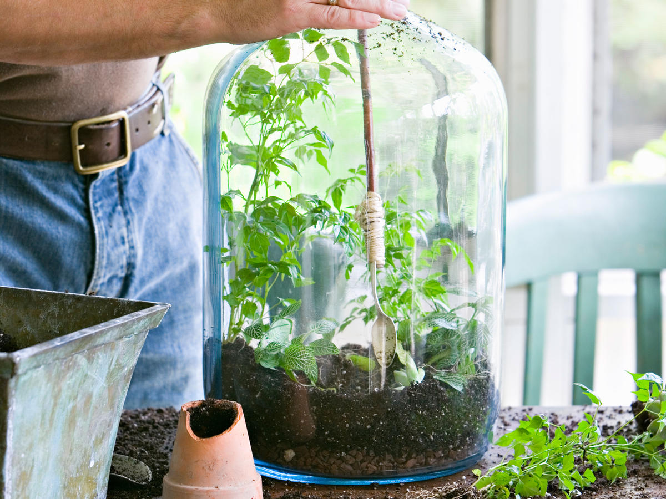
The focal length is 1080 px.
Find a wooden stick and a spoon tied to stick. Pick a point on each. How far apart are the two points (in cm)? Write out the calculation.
Wooden stick: at (367, 112), depth ≈ 108.0 cm
Spoon tied to stick: at (373, 227), depth ≈ 106.7 cm
Offset in the image plane ≈ 11.5 cm
Depth offset = 108.0 - 106.7 = 1.3 cm
Total distance = √(offset in the image plane² + depth offset²) = √(11.5² + 1.3²) = 11.6 cm
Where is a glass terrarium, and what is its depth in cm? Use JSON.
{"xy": [353, 250], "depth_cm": 108.1}
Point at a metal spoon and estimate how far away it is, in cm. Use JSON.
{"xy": [382, 328], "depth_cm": 107.7}
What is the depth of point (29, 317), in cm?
101.3
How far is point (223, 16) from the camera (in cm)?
103.9
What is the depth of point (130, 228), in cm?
143.8
